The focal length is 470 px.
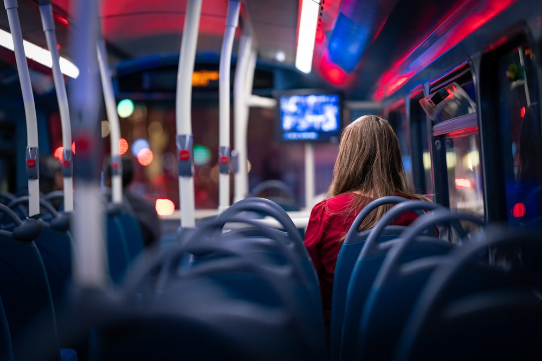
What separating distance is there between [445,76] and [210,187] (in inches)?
255

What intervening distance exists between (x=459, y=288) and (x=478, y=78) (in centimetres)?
142

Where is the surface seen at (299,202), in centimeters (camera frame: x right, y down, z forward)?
(48, 37, 789)

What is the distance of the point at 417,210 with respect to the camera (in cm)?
224

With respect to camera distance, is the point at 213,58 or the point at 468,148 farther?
the point at 213,58

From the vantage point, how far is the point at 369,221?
6.87ft

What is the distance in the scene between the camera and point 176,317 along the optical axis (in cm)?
82

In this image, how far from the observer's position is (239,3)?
12.5 ft

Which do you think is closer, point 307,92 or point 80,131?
point 80,131

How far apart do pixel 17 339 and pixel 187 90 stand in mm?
1705

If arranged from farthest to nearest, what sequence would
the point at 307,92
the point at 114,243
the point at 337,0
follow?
the point at 307,92
the point at 114,243
the point at 337,0

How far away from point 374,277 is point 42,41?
2.28 m

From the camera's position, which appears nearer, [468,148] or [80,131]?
[80,131]

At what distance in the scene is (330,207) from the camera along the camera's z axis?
215 centimetres

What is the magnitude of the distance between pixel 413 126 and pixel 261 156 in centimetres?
468

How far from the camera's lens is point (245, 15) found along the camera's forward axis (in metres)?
4.83

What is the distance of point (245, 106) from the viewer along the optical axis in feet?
21.1

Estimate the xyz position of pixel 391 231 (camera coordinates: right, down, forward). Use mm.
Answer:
(436, 187, 1722)

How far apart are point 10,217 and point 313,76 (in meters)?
5.23

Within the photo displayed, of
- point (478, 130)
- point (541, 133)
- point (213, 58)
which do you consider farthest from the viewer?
point (213, 58)

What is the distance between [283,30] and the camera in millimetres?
5270

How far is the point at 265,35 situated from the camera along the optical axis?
5.70 m

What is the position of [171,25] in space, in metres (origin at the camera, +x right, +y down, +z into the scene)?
(-1.22, -1.91, 5.83)
